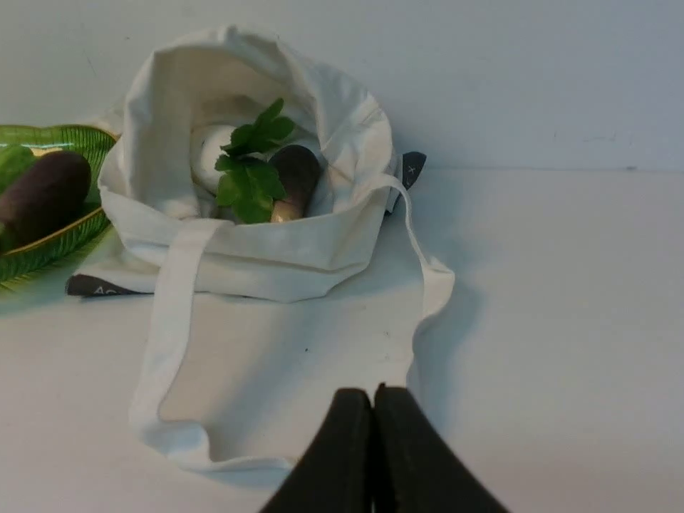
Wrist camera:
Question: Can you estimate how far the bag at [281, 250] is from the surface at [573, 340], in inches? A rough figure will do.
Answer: about 7 in

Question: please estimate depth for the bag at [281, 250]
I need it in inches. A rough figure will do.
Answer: about 15 in

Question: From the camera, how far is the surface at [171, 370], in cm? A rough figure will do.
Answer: about 30 cm

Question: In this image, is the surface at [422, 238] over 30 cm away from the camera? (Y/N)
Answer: Y

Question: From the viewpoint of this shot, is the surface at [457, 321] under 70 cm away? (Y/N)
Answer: Y

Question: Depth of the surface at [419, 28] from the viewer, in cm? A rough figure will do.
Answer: about 49 cm

